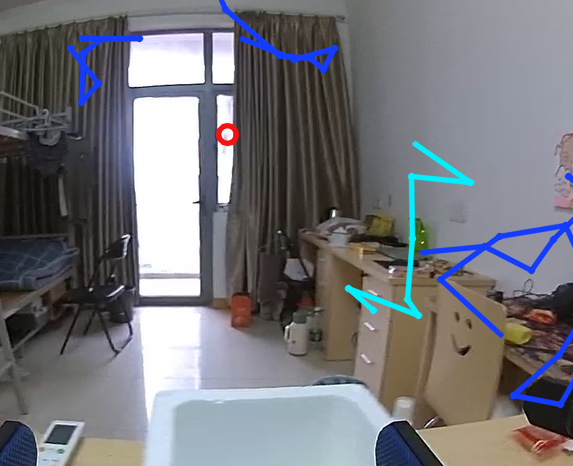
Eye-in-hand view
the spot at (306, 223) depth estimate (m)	3.7
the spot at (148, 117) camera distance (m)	3.6
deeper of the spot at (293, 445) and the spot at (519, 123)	spot at (519, 123)
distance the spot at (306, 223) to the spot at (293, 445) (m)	3.4
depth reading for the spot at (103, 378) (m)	2.1
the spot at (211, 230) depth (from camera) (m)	3.7
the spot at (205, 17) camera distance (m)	3.5
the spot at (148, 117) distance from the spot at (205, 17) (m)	1.1
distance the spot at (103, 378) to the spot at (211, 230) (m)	1.9
